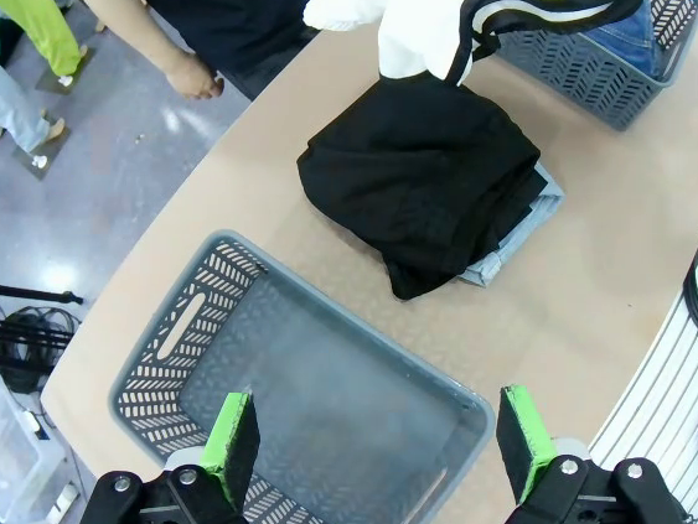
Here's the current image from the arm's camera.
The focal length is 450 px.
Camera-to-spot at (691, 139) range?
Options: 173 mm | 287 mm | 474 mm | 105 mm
474 mm
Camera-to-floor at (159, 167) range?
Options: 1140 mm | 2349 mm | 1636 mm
1636 mm
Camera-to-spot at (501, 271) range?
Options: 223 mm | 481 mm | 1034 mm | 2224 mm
481 mm
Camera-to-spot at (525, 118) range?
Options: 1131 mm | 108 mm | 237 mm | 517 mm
517 mm
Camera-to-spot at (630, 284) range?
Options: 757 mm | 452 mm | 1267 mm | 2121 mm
452 mm
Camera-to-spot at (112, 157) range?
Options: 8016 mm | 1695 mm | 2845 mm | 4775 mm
1695 mm
